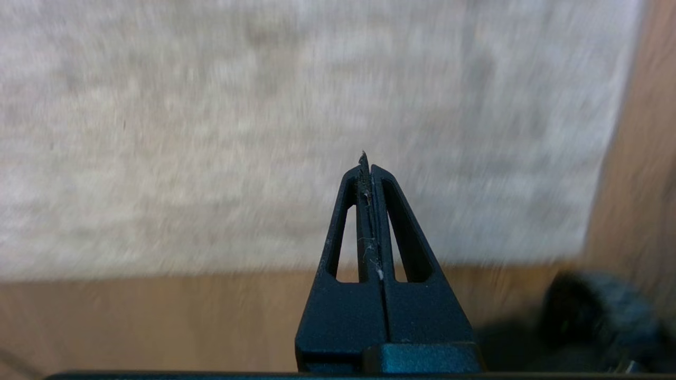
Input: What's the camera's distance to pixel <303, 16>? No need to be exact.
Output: The depth is 0.40 m.
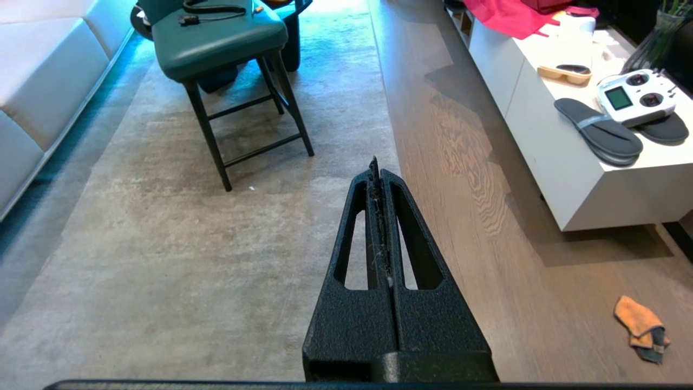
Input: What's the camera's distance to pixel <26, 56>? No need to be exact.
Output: The depth is 1.61 m.
